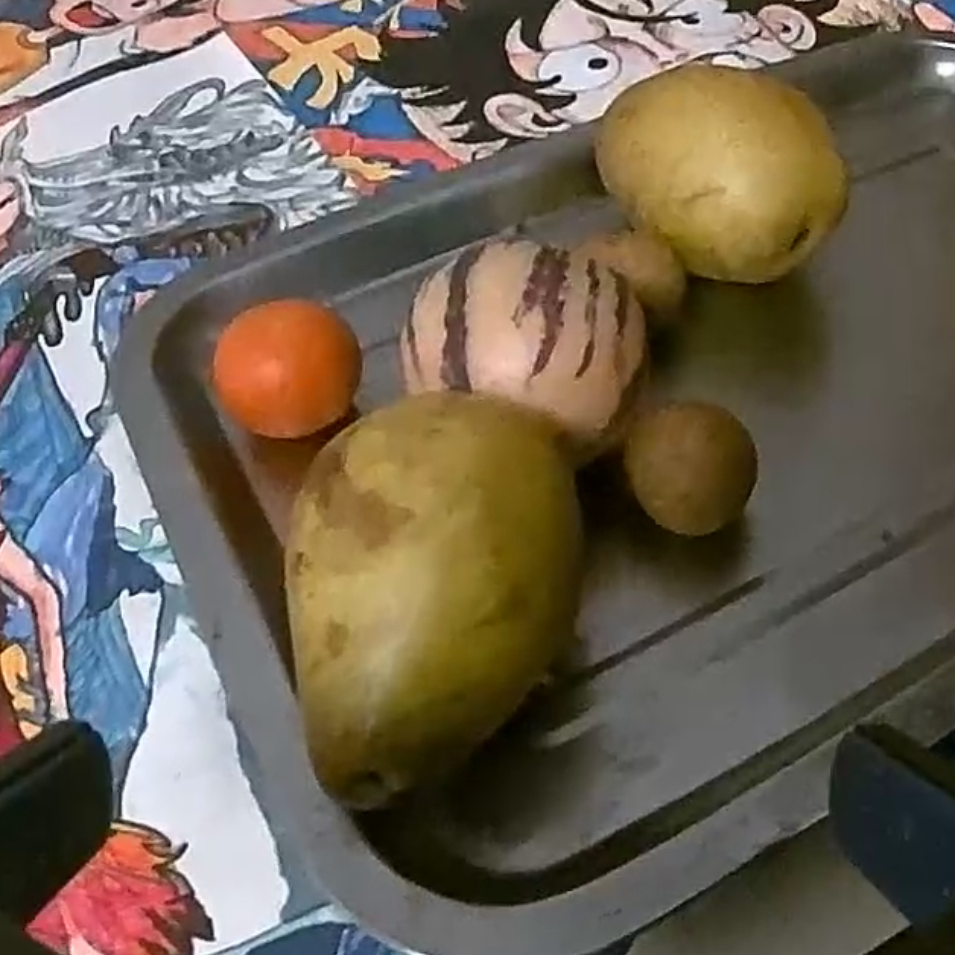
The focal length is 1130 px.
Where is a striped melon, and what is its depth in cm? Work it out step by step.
Location: (523, 342)
Opposite edges: (416, 294), (642, 371)
Span in the image = √((642 - 416)² + (371 - 294)²) = 239 px
Physical span ≈ 4.9 cm
Depth = focal length × physical span / span in the image = 1130 × 4.9 / 239 = 23.2 cm
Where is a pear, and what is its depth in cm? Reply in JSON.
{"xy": [721, 175], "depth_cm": 25.6}
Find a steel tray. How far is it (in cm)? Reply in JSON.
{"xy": [919, 502], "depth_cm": 23.7}
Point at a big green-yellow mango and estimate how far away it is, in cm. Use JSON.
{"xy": [432, 578], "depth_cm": 17.6}
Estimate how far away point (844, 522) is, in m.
0.23
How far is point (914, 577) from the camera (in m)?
0.22
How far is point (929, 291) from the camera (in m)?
0.28
